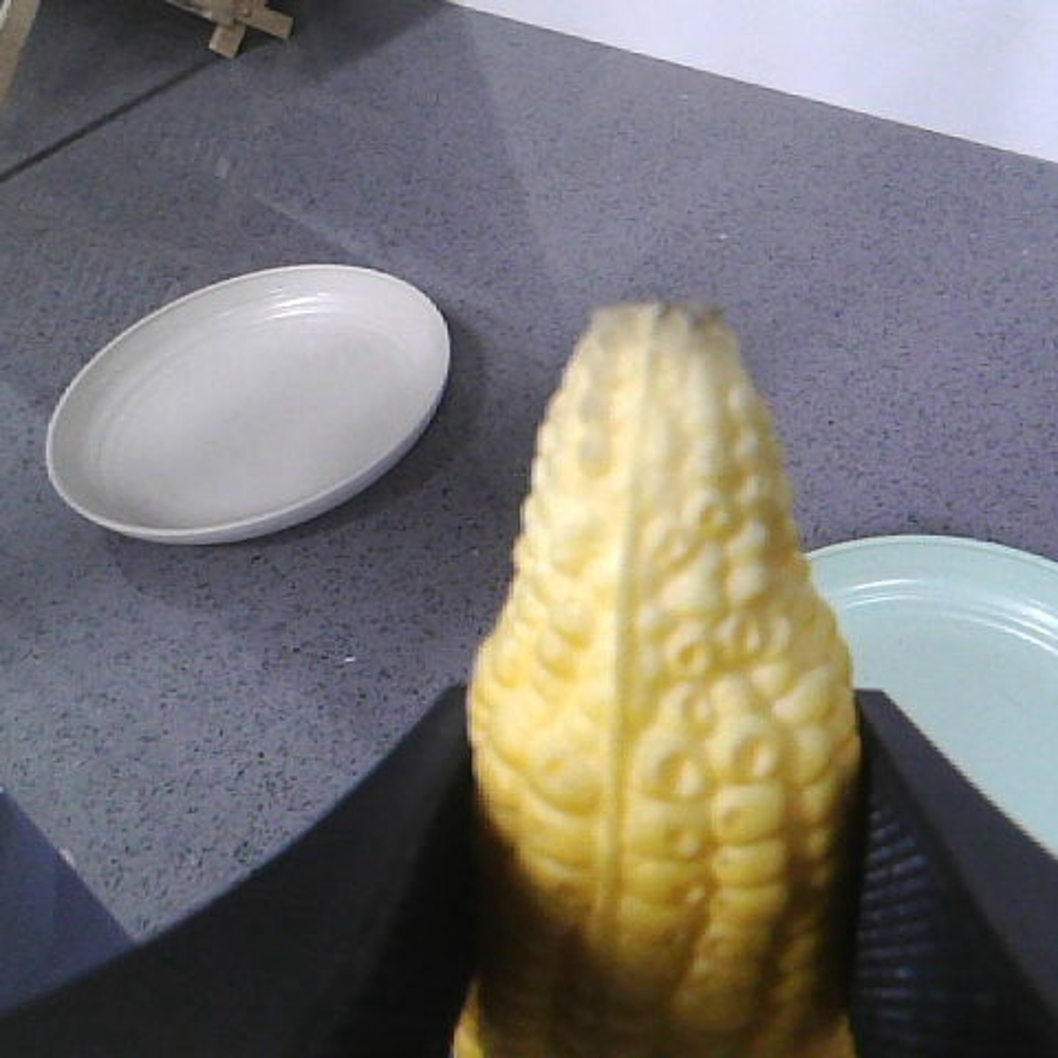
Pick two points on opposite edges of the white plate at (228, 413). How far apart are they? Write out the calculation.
Real size ≈ 20.7 cm
Edge pixels: (49, 473), (451, 339)
Size in the image = sqrt((451 - 49)^2 + (473 - 339)^2) = 424 px
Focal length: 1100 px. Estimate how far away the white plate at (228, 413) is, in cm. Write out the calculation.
Depth = focal length * real size / size in the image = 1100 * 20.7 / 424 = 53.7 cm
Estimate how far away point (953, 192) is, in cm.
62.8
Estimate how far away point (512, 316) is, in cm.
62.1
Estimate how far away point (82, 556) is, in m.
0.55
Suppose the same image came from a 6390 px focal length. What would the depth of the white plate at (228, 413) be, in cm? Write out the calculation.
Depth = focal length * real size / size in the image = 6390 * 20.7 / 424 = 312.0 cm
